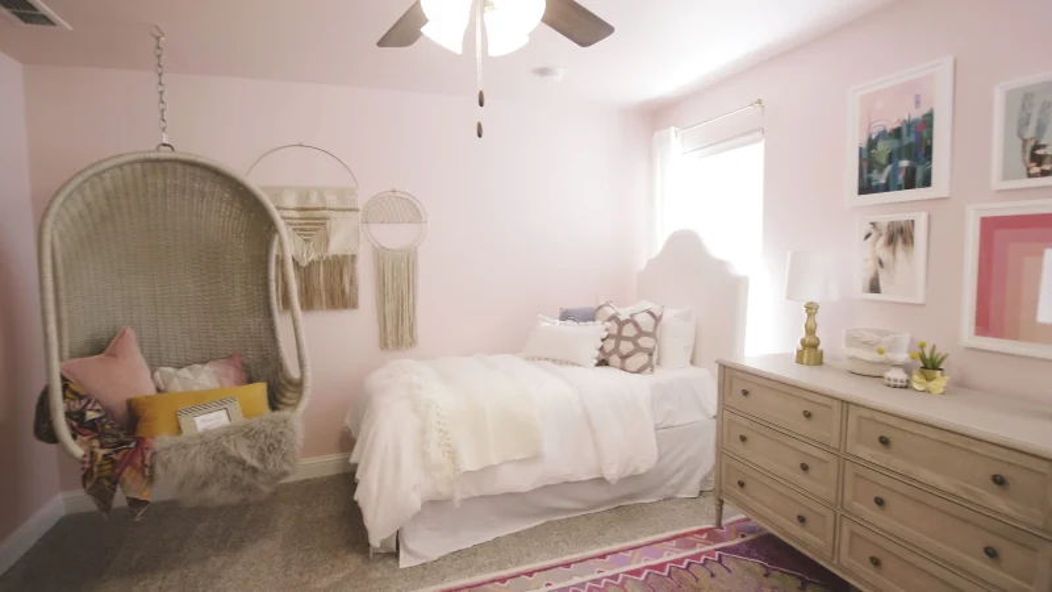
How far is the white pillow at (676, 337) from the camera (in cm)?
294.1
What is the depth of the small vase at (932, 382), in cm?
177.4
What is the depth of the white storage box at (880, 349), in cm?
203.7
